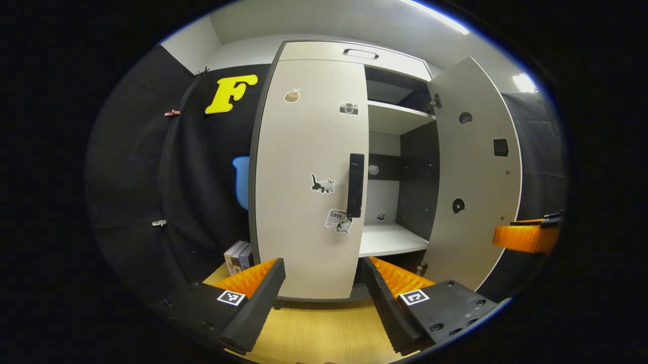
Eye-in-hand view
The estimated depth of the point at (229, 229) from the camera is 27.9 in.
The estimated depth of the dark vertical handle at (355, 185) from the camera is 12.5 in.
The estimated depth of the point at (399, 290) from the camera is 3.0 in.
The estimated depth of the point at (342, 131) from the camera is 13.5 in.
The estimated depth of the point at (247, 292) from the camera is 3.0 in.
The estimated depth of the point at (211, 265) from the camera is 26.9 in.
